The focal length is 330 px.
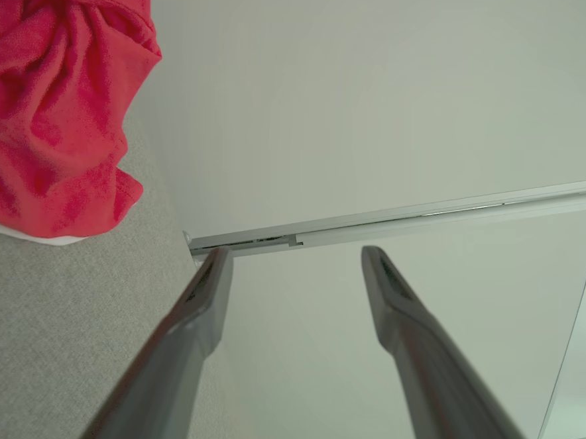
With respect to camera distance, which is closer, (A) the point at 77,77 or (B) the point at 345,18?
(A) the point at 77,77

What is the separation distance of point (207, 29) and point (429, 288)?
765 mm

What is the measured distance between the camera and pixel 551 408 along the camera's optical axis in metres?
1.062

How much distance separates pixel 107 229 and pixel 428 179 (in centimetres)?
65.8

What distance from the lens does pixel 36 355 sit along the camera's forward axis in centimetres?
16.6

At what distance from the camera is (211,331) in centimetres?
8.2

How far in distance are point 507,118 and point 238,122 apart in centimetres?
55.4

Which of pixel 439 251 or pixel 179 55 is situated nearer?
pixel 179 55

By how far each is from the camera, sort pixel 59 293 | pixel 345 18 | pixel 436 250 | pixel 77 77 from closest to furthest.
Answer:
pixel 77 77, pixel 59 293, pixel 345 18, pixel 436 250

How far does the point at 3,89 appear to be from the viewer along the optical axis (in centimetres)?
14.0

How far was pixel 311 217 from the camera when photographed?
75.2 centimetres

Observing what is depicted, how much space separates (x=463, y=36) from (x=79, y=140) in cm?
67.8

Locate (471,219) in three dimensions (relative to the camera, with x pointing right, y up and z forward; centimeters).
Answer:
(42.3, 0.0, 75.2)

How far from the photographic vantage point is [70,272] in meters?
0.203

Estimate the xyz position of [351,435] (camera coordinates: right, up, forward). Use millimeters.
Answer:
(199, -735, 1056)

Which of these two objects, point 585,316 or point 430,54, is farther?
point 585,316

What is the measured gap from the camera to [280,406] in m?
0.995

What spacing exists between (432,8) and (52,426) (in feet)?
2.460

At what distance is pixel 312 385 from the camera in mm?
962

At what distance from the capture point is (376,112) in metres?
0.660

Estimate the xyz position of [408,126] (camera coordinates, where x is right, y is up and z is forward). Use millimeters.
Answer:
(238, 192, 671)

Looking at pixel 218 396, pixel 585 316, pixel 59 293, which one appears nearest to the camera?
pixel 59 293

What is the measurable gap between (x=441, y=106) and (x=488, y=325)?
62.9cm
